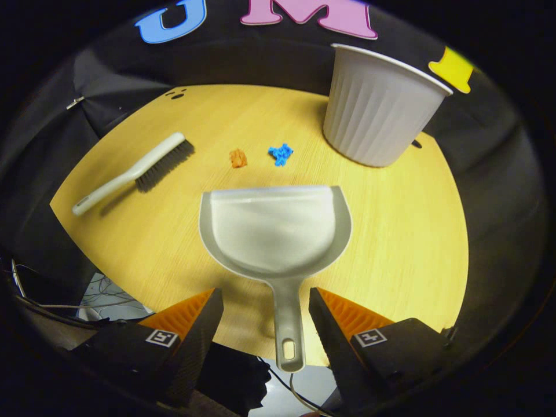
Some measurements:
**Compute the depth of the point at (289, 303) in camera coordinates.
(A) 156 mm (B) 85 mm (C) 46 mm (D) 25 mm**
(A) 156 mm

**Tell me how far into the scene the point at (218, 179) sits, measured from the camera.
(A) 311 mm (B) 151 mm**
(A) 311 mm

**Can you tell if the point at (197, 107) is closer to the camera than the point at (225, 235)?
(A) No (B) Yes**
(A) No

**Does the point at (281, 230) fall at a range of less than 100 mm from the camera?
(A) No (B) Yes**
(A) No

